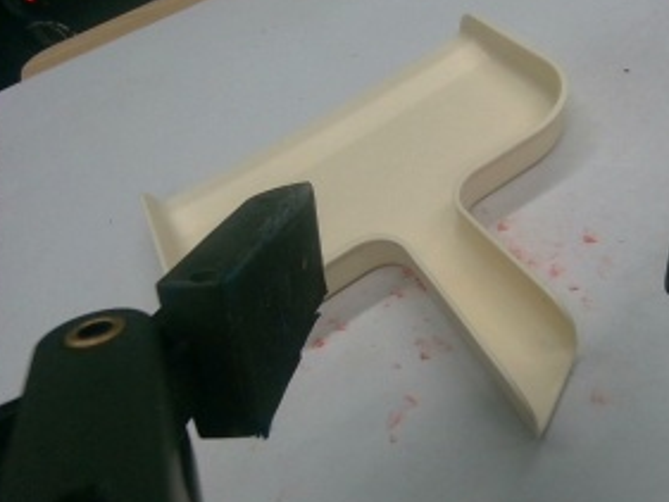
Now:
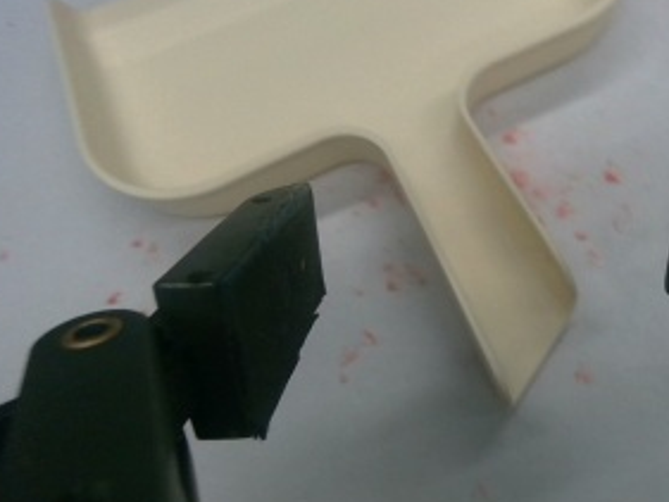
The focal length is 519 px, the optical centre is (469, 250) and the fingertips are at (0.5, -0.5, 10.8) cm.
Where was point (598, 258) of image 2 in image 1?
[591, 301]
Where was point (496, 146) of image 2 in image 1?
[493, 232]
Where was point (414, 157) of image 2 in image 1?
[429, 248]
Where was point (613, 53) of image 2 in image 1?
[571, 151]
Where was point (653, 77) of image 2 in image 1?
[607, 161]
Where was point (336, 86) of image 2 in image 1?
[361, 212]
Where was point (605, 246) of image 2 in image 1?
[595, 291]
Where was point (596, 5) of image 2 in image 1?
[549, 115]
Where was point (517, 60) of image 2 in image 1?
[497, 166]
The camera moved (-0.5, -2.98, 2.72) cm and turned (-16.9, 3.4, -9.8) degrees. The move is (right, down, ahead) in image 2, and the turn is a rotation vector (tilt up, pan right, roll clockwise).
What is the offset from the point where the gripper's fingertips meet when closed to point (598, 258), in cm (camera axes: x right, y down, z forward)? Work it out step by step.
In image 1: (591, 301)
Lens distortion: small
Without the rotation = (591, 301) rotated by (16.9, -3.4, 9.8) degrees = (563, 165)
Shift in y = 165 - 258 = -93 px
Pixels from centre = 165 - 250 = -85 px
Depth = (focal length · move down - pixels from centre · move ahead) / shift = (519 · (-2.98) - (-85) · 2.72) / (-93) = (-1546.62 - (-231.2)) / (-93) = -1315.42 / (-93) = 14.1 cm
Right of the camera = (x - centre x) · depth / focal length = (598 - 469) · 14.1 / 519 = 3.5 cm
Down from the camera = (y - centre y) · depth / focal length = (258 - 250) · 14.1 / 519 = 0.2 cm
Offset = (right, down, depth) - fingertips = (3.5, 0.2, 14.1) - (0.5, -0.5, 10.8) = (3.0, 0.7, 3.3) cm
Would closing now pinch that exact spot? no
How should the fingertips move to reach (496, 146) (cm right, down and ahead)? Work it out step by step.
In image 1: (493, 232)
Lens distortion: small
Without the rotation = (493, 232) rotated by (16.9, -3.4, 9.8) degrees = (479, 75)
Shift in y = 75 - 146 = -71 px
Pixels from centre = 75 - 250 = -175 px
Depth = (focal length · move down - pixels from centre · move ahead) / shift = (519 · (-2.98) - (-175) · 2.72) / (-71) = (-1546.62 - (-476)) / (-71) = -1070.62 / (-71) = 15.1 cm
Right of the camera = (x - centre x) · depth / focal length = (496 - 469) · 15.1 / 519 = 0.8 cm
Down from the camera = (y - centre y) · depth / focal length = (146 - 250) · 15.1 / 519 = -3.0 cm
Offset = (right, down, depth) - fingertips = (0.8, -3.0, 15.1) - (0.5, -0.5, 10.8) = (0.3, -2.5, 4.3) cm
Would closing now pinch that exact spot? no
